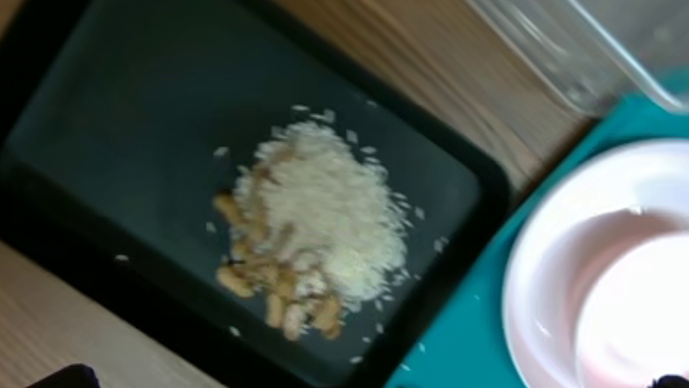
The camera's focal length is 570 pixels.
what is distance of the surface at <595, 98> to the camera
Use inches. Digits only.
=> 12.7
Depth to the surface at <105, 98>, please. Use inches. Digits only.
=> 13.3
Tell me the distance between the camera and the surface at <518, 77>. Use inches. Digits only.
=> 13.0
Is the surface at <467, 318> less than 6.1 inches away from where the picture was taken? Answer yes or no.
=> No
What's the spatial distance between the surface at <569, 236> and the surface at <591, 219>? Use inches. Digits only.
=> 0.7
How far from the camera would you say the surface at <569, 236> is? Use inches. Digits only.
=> 12.9
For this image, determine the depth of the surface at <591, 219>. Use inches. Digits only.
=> 12.9
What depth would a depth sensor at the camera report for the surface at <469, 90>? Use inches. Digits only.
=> 13.0
